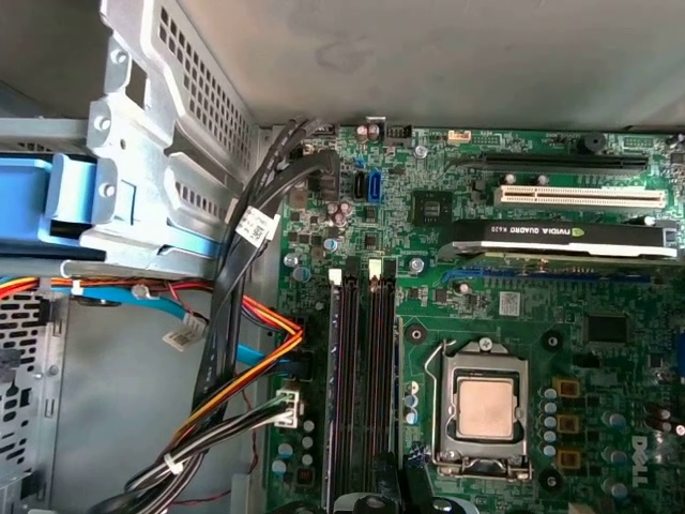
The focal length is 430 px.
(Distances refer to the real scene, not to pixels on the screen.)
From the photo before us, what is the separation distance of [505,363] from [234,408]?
5.68 inches

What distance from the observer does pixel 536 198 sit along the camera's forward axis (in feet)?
0.74

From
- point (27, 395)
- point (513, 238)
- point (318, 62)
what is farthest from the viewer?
point (27, 395)

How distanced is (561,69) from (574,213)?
0.08m

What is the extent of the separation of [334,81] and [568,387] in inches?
8.04

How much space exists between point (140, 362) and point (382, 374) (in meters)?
0.14

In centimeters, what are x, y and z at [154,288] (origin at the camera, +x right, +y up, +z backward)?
(-8.5, -1.2, -19.3)

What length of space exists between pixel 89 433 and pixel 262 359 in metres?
0.14

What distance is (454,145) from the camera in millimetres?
240

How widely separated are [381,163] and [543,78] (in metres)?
0.09

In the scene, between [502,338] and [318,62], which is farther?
[502,338]

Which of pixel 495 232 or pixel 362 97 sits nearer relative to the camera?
pixel 495 232

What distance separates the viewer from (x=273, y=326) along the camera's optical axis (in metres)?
0.21

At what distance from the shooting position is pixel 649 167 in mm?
234

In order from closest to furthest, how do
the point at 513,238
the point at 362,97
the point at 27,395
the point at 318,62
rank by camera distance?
the point at 513,238
the point at 318,62
the point at 362,97
the point at 27,395

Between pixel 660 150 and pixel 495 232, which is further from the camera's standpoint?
pixel 660 150

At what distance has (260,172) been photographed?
7.41 inches

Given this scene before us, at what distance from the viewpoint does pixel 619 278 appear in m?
0.23

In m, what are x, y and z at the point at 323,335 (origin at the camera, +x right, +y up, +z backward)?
(-0.009, -0.040, -0.232)

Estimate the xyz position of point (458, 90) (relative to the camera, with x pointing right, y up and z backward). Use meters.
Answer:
(0.059, 0.087, -0.212)

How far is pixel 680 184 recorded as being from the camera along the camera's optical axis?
232 millimetres

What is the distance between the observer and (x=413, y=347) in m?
0.23

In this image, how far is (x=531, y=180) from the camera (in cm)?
23.4
